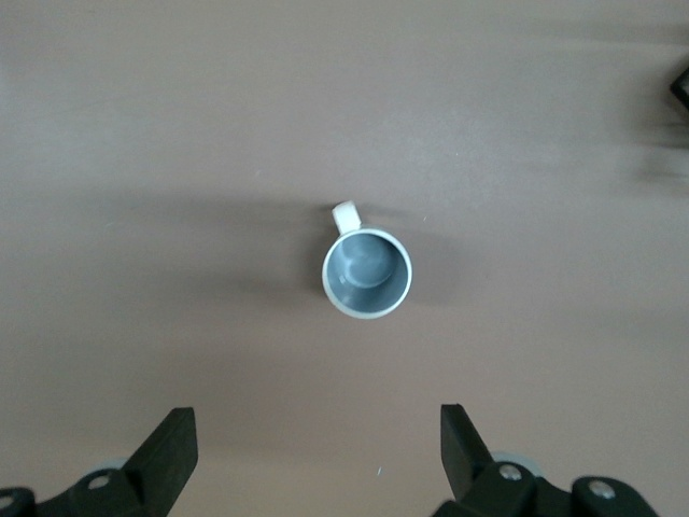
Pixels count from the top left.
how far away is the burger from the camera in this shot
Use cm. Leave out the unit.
Burger not found.

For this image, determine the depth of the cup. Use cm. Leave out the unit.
46.9

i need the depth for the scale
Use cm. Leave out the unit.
Not in this picture.

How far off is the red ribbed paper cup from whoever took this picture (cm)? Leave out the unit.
Not visible.

